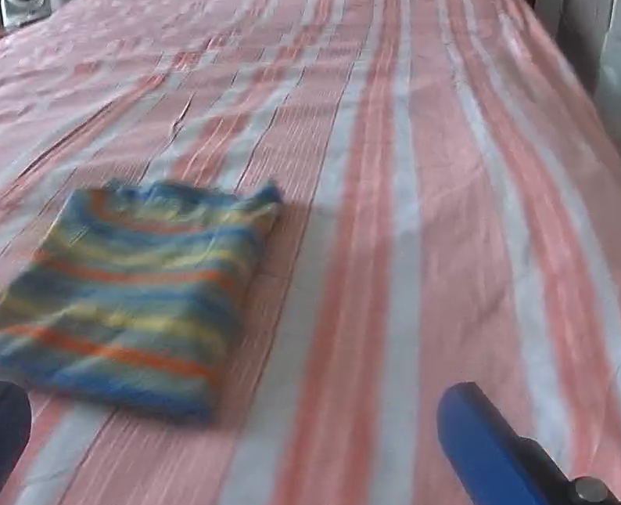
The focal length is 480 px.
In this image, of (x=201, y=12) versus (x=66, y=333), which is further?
(x=201, y=12)

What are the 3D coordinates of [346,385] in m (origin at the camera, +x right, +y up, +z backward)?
(0.025, -0.087, -0.310)

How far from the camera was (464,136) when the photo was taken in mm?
612

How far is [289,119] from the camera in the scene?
2.115 feet

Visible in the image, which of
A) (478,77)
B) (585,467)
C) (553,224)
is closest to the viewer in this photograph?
(585,467)

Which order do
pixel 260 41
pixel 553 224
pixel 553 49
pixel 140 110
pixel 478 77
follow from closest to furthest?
pixel 553 224 → pixel 140 110 → pixel 478 77 → pixel 260 41 → pixel 553 49

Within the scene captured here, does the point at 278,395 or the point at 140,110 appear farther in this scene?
the point at 140,110

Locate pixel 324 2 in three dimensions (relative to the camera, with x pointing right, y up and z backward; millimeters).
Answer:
(61, 710, -1256)

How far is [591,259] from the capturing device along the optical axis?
0.406 metres

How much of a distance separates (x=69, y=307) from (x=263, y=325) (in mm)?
143

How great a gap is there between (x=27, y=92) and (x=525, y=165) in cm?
81.9

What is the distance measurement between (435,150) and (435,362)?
329 mm

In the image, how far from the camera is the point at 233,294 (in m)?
0.342

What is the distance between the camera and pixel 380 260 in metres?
0.410

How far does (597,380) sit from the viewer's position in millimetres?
313

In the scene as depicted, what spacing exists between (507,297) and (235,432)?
24.4cm

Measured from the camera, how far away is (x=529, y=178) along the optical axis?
1.675 ft

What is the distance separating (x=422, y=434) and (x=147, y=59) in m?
0.862

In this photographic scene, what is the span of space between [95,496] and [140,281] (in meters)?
0.170

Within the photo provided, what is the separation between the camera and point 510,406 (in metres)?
0.302

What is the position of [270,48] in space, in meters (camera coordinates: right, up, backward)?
(-0.074, 0.423, -0.943)

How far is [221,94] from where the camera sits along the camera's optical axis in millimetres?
714

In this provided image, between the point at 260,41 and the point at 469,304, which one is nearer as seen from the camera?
the point at 469,304
